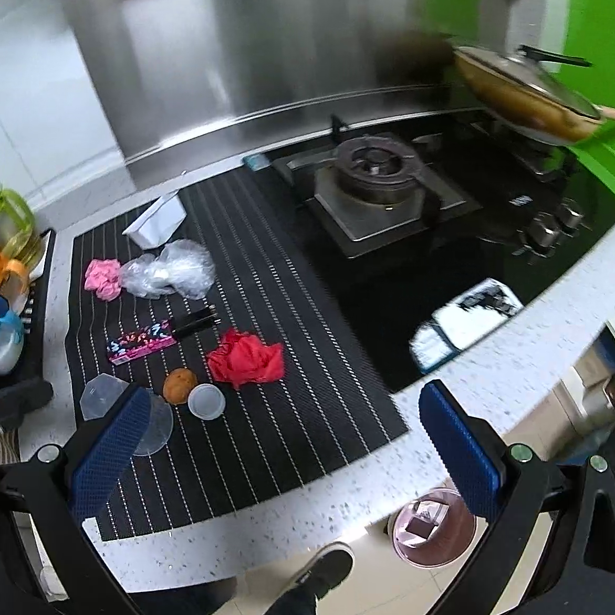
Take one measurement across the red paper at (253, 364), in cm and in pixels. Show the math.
Actual span: about 6.7 cm
Opposite edges: (212, 351), (283, 374)
Span in pixels = sqrt((283 - 212)^2 + (374 - 351)^2) = 75 px
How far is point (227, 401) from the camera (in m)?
0.277
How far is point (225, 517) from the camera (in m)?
0.218
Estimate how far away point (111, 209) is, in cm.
46.6
